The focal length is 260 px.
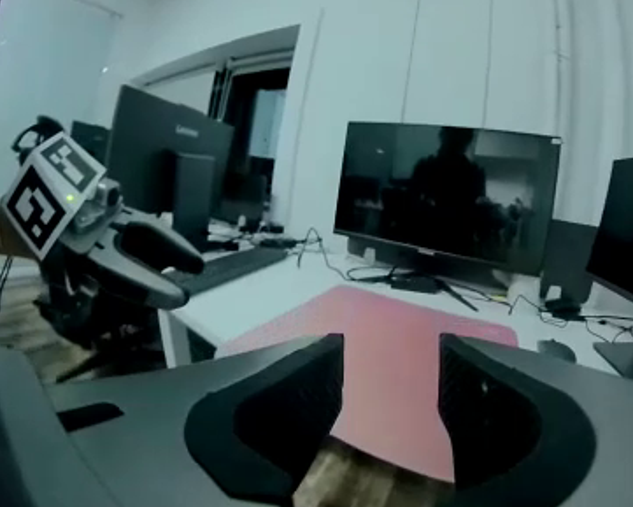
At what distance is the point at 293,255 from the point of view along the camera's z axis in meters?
0.939

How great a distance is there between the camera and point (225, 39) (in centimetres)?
131.6

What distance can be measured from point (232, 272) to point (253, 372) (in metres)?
0.641

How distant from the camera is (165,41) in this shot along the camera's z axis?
1.713 m

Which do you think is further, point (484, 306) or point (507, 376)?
point (484, 306)

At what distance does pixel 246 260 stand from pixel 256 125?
119.5 cm

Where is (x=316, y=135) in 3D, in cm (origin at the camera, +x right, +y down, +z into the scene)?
(-1.4, -50.0, 107.6)

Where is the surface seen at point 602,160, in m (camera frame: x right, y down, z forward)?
(0.847, -0.252, 0.471)

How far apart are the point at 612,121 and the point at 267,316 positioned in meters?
1.099

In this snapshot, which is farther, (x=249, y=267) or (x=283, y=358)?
(x=249, y=267)

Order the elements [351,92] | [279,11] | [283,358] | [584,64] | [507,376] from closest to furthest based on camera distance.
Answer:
[507,376] → [283,358] → [584,64] → [351,92] → [279,11]

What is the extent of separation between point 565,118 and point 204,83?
6.998ft

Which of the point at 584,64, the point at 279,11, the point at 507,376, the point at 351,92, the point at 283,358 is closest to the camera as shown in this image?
the point at 507,376

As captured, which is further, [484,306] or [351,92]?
[351,92]

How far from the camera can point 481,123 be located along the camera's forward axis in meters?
0.714

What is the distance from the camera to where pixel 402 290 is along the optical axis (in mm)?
703

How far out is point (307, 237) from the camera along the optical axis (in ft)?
3.810

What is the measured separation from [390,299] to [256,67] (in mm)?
1590

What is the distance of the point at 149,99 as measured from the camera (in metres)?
0.590

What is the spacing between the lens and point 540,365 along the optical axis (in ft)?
0.187

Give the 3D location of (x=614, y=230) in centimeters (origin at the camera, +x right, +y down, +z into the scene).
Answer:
(68.0, -2.2, 37.4)

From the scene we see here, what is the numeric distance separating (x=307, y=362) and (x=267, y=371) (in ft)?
0.048

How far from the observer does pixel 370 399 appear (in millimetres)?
335
